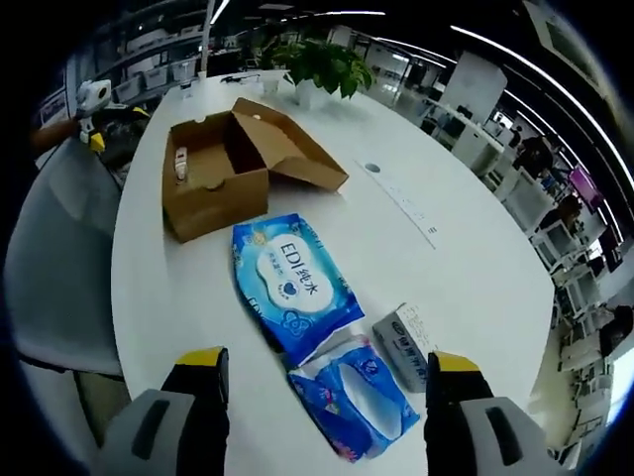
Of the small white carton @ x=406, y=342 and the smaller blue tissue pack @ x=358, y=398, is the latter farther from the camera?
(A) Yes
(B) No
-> B
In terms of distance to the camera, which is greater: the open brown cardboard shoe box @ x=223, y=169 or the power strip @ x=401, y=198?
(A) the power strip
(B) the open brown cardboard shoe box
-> A
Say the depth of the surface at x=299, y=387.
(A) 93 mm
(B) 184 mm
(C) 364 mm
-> B
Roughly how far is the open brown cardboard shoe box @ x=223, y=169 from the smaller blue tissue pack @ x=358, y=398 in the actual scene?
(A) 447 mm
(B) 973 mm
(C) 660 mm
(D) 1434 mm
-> A
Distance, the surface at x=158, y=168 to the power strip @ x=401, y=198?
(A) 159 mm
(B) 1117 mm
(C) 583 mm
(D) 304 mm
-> C
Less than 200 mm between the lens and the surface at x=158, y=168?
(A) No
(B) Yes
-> A
